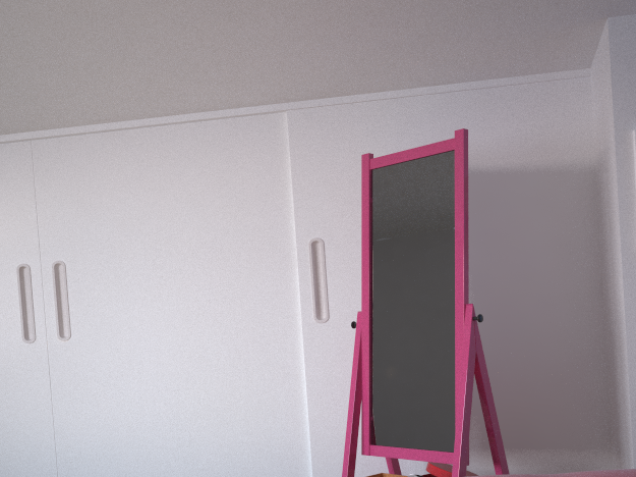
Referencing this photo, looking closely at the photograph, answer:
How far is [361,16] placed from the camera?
3196mm

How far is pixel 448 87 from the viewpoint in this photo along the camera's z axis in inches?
146

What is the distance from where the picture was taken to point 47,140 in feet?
12.9

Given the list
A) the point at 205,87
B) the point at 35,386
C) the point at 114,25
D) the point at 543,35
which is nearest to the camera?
the point at 114,25

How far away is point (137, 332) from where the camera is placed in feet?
12.5

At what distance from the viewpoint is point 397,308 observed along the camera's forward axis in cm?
331

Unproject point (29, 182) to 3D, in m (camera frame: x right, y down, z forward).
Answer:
(-1.26, -0.24, 3.92)

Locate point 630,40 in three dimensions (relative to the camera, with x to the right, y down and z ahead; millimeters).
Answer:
(1075, -674, 3284)

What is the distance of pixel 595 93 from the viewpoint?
3561mm

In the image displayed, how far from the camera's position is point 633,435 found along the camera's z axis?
10.4 feet

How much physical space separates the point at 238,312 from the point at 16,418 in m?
1.11

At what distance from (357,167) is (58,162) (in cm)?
129

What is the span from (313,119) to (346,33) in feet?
1.79

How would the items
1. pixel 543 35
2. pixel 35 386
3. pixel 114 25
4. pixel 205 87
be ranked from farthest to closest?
1. pixel 35 386
2. pixel 205 87
3. pixel 543 35
4. pixel 114 25

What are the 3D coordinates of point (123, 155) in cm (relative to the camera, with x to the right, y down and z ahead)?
(-83, -35, 387)

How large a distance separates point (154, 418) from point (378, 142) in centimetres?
149

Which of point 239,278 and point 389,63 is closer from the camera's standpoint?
point 389,63

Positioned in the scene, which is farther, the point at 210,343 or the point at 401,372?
the point at 210,343

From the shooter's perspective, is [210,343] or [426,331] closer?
[426,331]

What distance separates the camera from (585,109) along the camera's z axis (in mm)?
3646

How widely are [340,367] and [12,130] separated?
68.0 inches

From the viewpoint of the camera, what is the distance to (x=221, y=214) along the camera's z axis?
150 inches

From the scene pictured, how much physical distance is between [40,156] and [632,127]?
238 cm
